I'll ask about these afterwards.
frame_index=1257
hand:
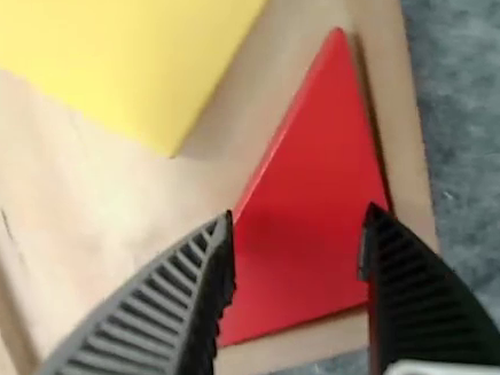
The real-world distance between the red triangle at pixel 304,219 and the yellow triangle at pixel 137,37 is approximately 5.9 centimeters.
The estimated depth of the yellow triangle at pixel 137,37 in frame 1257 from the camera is 11.8 centimeters.
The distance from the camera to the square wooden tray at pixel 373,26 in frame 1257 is 11.9 centimeters.
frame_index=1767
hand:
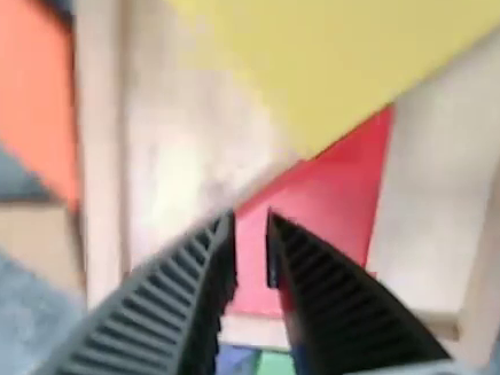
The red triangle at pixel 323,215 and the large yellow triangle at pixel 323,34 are 4.9 centimeters apart.
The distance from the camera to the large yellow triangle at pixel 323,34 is 12.1 centimeters.
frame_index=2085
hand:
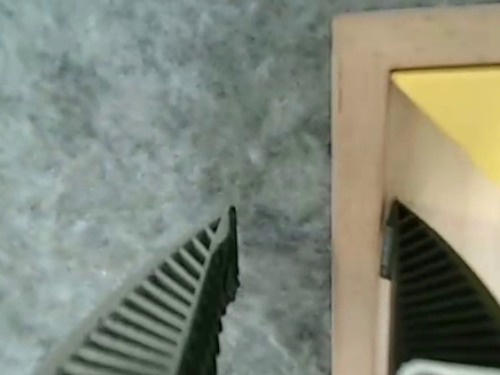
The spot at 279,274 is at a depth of 12.7 centimeters.
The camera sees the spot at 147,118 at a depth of 10.9 centimeters.
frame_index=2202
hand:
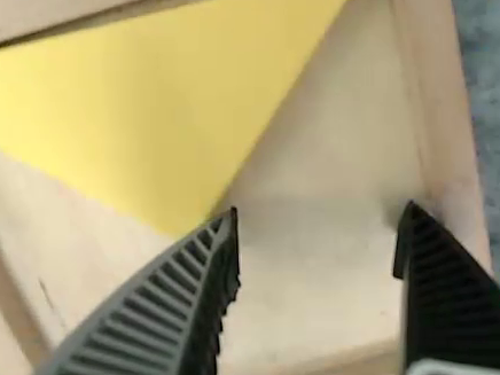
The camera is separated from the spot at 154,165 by 10.9 centimeters.
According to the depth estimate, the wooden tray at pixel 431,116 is 10.9 centimeters from the camera.
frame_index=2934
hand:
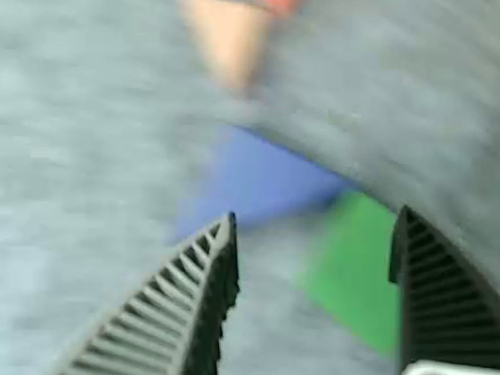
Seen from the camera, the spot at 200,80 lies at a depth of 18.6 centimeters.
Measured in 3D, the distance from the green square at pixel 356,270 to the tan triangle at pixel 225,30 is 9.3 centimeters.
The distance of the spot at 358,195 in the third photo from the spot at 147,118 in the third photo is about 4.8 centimeters.
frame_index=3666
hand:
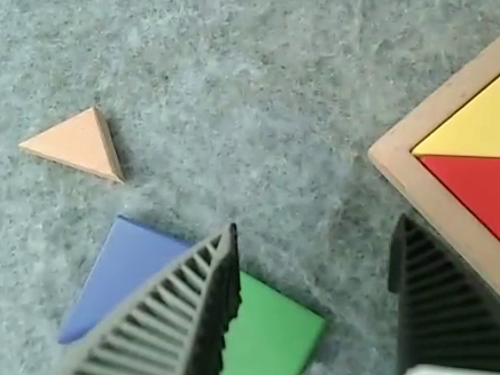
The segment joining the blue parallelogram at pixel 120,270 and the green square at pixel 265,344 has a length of 5.6 centimeters.
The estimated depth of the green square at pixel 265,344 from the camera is 15.7 centimeters.
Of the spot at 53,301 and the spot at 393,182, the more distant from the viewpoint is the spot at 53,301.
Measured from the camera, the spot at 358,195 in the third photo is 11.1 centimeters away.
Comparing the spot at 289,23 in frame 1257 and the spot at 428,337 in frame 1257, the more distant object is the spot at 289,23 in frame 1257.
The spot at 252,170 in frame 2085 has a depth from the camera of 11.4 centimeters.
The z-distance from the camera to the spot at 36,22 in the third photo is 10.0 centimeters.
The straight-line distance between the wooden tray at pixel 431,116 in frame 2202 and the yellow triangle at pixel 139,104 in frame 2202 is 6.1 centimeters.
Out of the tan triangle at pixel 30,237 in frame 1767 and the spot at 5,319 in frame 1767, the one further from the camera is the spot at 5,319 in frame 1767.
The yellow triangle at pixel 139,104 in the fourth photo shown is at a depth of 10.4 centimeters.
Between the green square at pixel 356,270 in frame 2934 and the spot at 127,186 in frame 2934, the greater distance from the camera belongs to the spot at 127,186 in frame 2934.
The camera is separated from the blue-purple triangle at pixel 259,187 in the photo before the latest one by 16.3 centimeters.
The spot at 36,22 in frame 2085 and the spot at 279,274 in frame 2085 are 7.6 centimeters apart.
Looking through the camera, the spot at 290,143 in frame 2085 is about 11.1 centimeters away.
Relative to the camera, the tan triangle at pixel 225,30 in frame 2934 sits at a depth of 17.7 centimeters.
